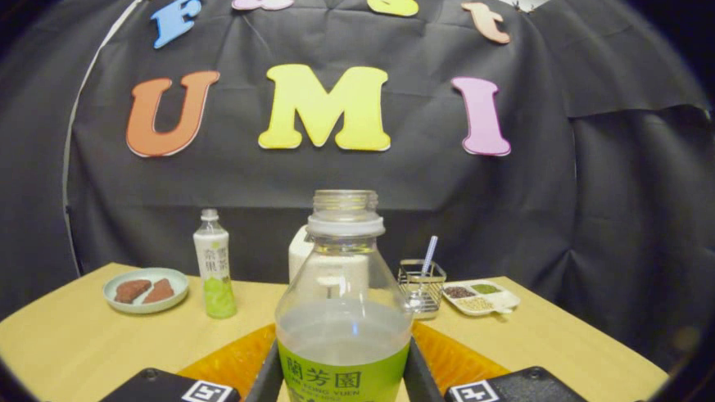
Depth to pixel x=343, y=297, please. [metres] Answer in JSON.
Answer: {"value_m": 0.097}
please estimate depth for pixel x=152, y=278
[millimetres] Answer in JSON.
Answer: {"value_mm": 474}
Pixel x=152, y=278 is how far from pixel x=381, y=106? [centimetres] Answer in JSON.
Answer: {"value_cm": 79.2}
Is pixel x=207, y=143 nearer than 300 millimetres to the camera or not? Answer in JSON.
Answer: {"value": false}
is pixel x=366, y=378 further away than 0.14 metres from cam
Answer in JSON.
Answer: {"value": false}
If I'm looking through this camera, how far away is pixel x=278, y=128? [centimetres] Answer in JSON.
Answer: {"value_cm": 64.2}
